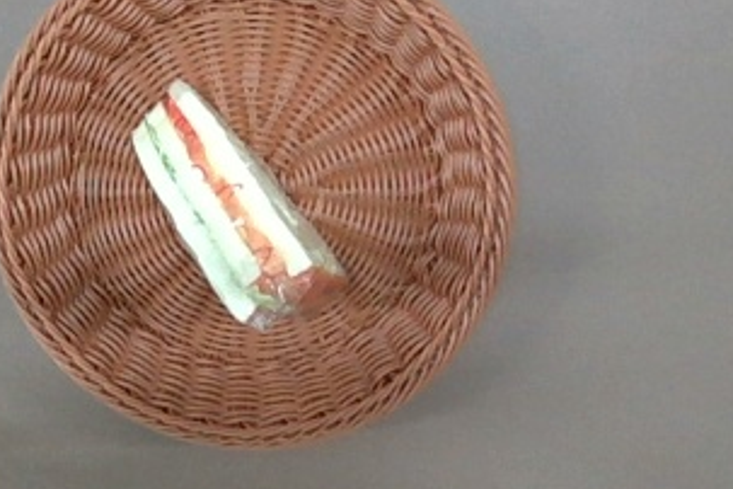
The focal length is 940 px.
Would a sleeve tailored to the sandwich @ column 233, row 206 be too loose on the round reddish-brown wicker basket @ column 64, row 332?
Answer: no
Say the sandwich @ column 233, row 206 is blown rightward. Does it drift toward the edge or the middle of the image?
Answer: the middle
